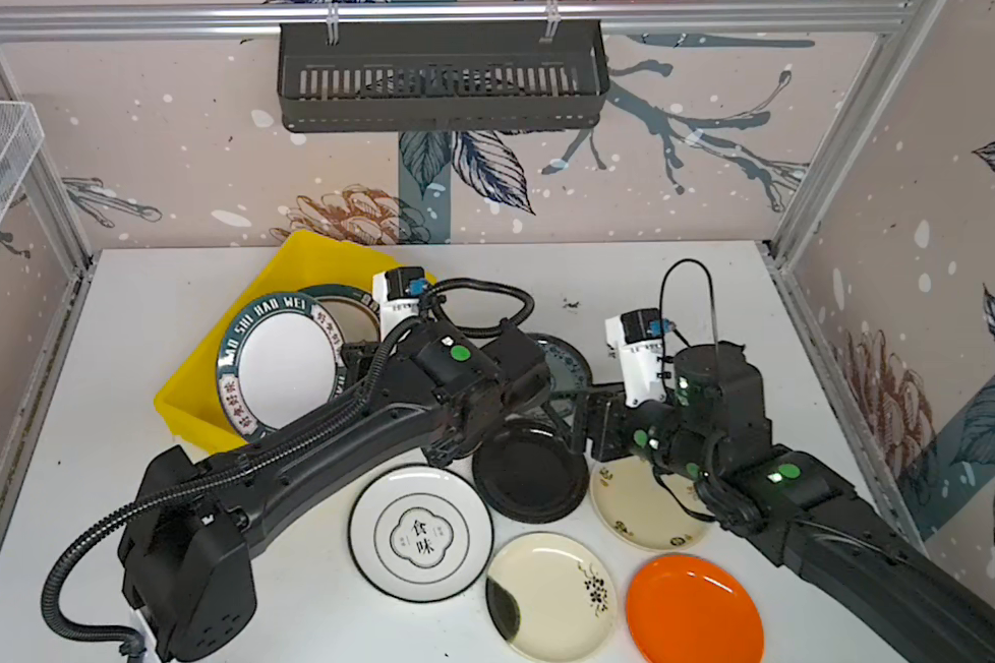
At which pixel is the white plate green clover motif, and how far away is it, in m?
(420, 532), 0.920 m
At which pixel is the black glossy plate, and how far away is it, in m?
(530, 469), 0.965 m
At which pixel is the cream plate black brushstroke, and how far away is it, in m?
(550, 597), 0.866 m
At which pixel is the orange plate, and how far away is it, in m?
(701, 625), 0.838 m
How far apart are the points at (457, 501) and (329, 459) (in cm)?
47.4
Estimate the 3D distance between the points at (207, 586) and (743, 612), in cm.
67.3
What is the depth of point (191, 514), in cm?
54.2
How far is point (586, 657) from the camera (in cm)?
82.0
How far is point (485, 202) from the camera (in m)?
1.237
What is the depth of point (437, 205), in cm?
124.2
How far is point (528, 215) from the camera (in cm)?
125.1
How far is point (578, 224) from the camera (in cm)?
126.6
